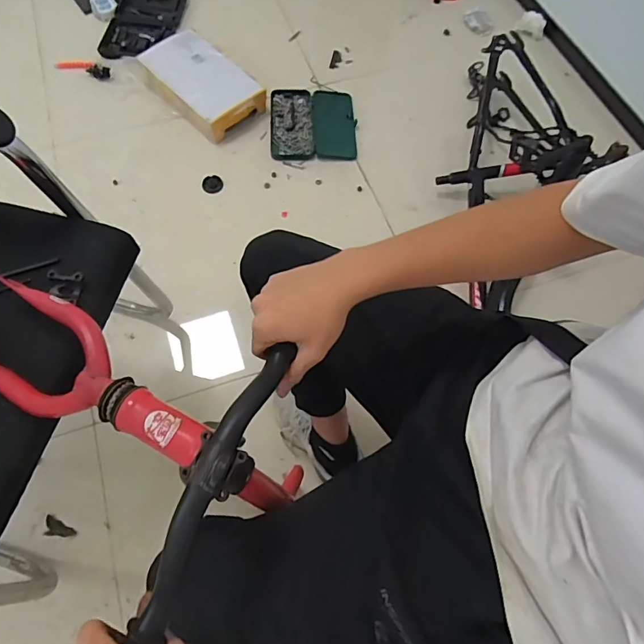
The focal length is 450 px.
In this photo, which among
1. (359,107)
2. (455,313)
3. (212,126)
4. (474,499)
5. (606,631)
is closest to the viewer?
(606,631)

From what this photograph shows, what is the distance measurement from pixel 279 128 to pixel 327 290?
1005 mm

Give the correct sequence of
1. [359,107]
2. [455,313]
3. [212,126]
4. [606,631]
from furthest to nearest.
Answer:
1. [359,107]
2. [212,126]
3. [455,313]
4. [606,631]

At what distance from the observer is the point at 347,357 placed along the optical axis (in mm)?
576

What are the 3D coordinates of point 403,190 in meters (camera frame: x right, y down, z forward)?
(0.215, -0.359, 1.225)

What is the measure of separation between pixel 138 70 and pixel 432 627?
140.5 cm

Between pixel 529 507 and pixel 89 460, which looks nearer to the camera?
pixel 529 507

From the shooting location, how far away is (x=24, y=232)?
58.1 centimetres

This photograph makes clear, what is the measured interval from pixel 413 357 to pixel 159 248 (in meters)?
0.84

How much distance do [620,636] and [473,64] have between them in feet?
4.80

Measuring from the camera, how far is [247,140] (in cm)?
121.0

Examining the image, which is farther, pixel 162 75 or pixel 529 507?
pixel 162 75

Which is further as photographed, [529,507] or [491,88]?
[491,88]

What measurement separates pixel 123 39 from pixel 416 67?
3.008 ft

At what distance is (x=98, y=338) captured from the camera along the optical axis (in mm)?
471

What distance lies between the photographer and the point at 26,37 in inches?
48.73

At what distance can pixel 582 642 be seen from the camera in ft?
1.18

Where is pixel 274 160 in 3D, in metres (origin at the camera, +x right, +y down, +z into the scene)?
(-0.133, -0.446, 1.207)

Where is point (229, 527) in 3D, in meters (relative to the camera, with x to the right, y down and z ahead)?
(-0.110, 0.238, 0.541)

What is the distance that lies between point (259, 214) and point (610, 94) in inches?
42.57

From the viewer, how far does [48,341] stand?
55.4cm

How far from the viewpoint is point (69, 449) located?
889mm

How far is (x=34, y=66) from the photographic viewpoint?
122.4 centimetres
